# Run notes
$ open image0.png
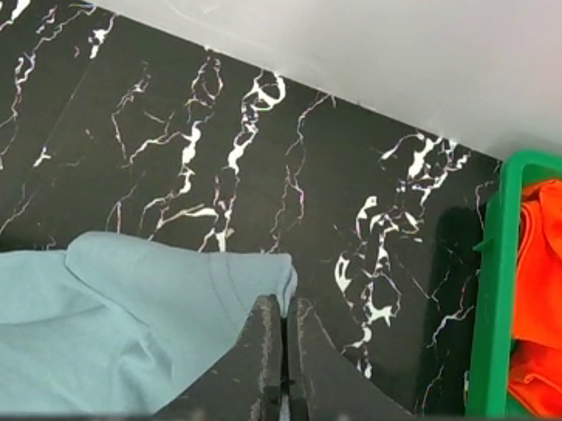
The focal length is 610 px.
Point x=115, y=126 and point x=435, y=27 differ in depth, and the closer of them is point x=435, y=27.
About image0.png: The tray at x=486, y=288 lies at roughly 409 millimeters from the camera.
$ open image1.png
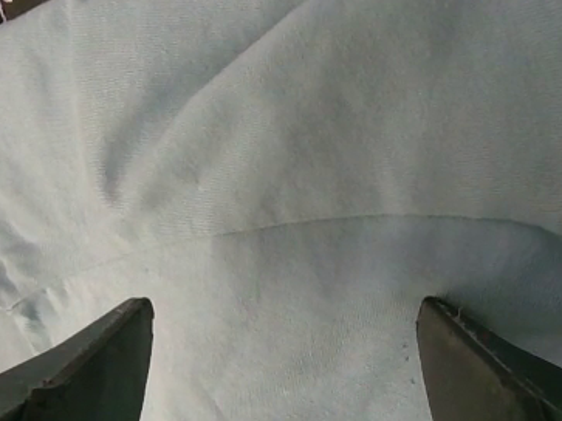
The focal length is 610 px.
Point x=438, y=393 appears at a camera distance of 131 millimeters.
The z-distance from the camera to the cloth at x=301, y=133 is 150 millimeters.
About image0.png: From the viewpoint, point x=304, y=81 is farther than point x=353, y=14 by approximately 82 millimeters.
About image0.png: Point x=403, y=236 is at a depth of 447 millimeters.
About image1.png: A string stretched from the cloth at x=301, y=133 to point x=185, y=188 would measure 46 millimeters.
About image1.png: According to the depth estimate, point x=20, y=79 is 213 millimeters from the camera.
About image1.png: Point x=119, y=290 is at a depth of 217 millimeters.
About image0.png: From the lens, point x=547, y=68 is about 378 millimeters away.
